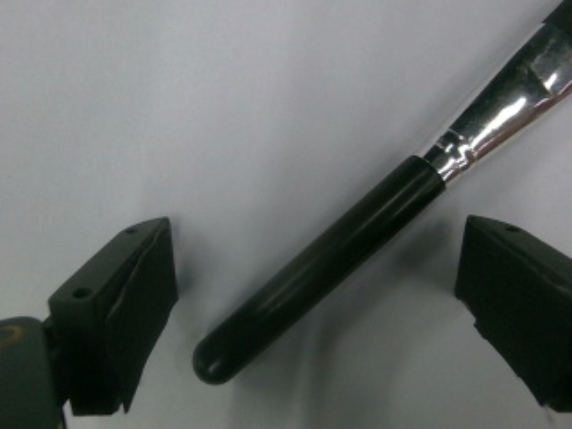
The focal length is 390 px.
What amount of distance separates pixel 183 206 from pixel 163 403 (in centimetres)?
5.3

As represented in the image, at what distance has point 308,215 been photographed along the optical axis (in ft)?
0.334

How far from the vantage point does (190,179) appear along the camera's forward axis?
100mm

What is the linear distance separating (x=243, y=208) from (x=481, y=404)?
0.276ft

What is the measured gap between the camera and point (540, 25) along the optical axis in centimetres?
9.6

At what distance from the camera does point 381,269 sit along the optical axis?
10.3 cm

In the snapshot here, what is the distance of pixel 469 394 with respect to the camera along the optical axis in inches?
4.17

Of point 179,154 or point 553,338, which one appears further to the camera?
point 179,154

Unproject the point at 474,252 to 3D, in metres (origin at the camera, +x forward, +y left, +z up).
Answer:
(0.082, -0.040, -0.008)

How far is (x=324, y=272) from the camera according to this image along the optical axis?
0.092 m

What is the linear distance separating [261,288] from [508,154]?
0.242 ft

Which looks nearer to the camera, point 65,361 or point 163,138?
point 65,361

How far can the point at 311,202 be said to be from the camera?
0.102 m

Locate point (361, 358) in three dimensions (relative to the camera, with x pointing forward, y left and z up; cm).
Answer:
(10.4, -2.0, -3.9)

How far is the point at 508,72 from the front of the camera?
9.4 cm

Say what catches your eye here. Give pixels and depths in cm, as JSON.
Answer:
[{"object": "makeup brush", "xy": [365, 242], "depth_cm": 9.3}]

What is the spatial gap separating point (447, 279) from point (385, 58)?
61mm
